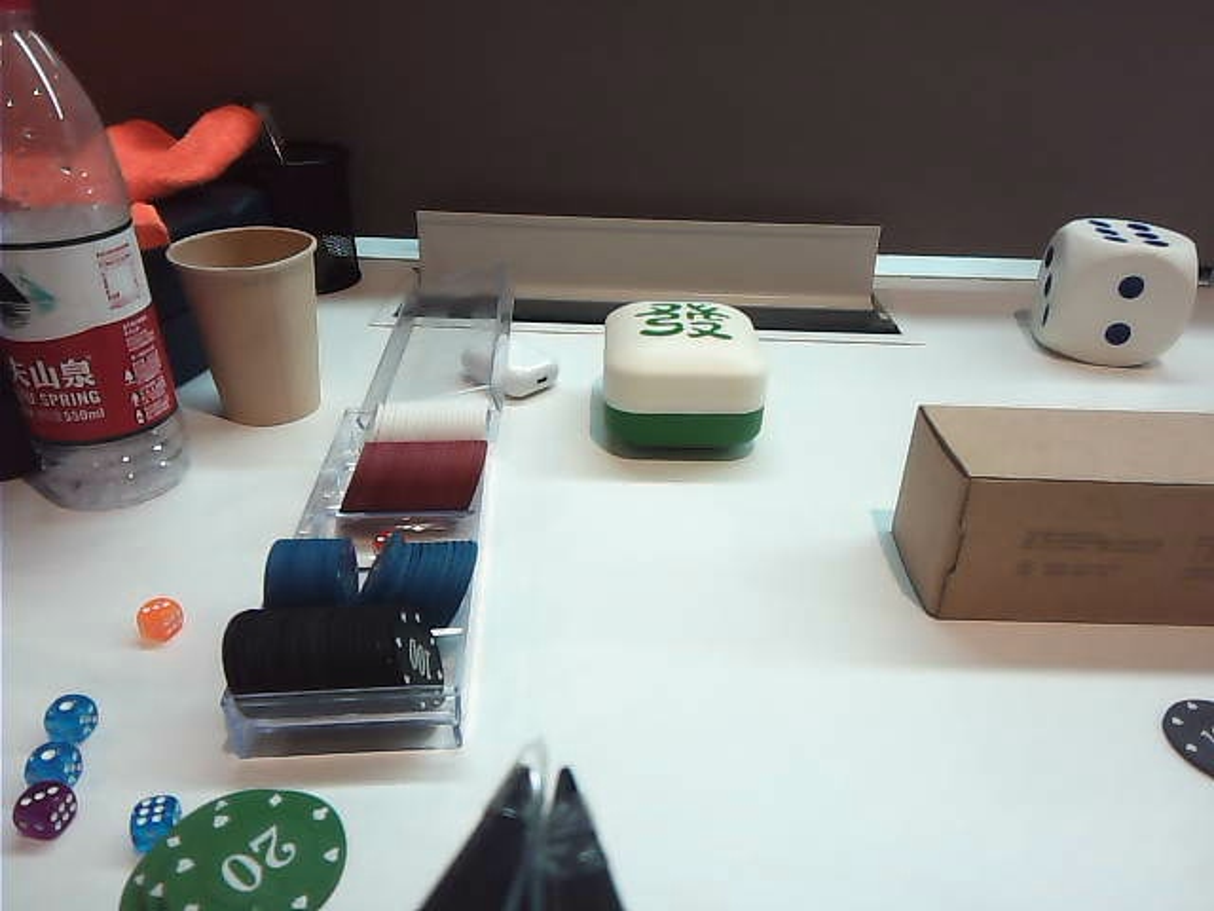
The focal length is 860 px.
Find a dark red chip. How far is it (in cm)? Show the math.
Position in the image: (427, 475)
Endpoints: (353, 476), (480, 476)
Size in pixels = 480 - 353 = 127 px
True size ≈ 5.5 cm
Distance = focal length · true size / size in pixels = 860 · 5.5 / 127 = 37.2 cm
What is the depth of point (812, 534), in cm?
40.6
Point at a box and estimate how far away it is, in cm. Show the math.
Position in the image: (1038, 513)
Endpoints: (1052, 619), (1057, 410)
Size in pixels = √((1057 - 1052)² + (619 - 410)²) = 209 px
True size ≈ 8.8 cm
Distance = focal length · true size / size in pixels = 860 · 8.8 / 209 = 36.2 cm
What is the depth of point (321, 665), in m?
0.276
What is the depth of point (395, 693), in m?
0.280
